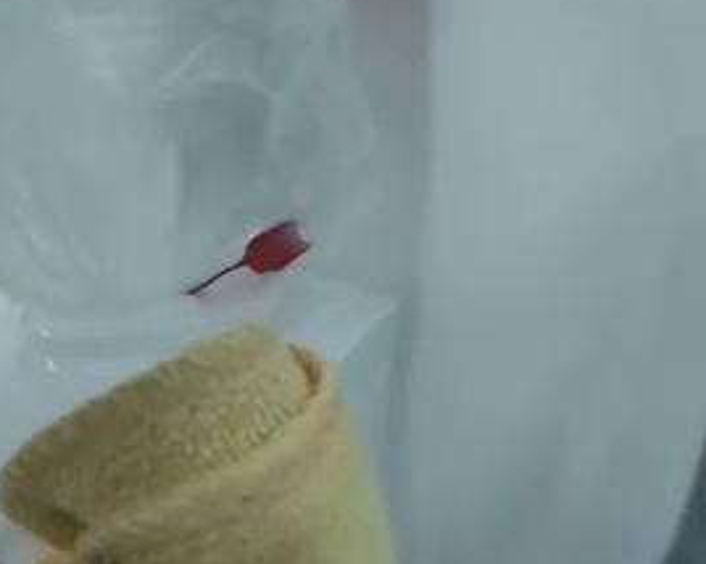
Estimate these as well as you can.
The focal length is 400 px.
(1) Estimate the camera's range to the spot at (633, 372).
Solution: Looking through the camera, the spot at (633, 372) is about 28.7 centimeters away.
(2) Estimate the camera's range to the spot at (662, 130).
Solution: Looking through the camera, the spot at (662, 130) is about 25.0 centimeters away.
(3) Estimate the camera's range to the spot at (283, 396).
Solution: Looking through the camera, the spot at (283, 396) is about 6.4 centimeters away.
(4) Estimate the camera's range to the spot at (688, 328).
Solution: Looking through the camera, the spot at (688, 328) is about 26.6 centimeters away.
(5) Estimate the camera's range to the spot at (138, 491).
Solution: Looking through the camera, the spot at (138, 491) is about 5.4 centimeters away.
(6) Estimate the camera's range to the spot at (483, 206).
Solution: Looking through the camera, the spot at (483, 206) is about 30.5 centimeters away.
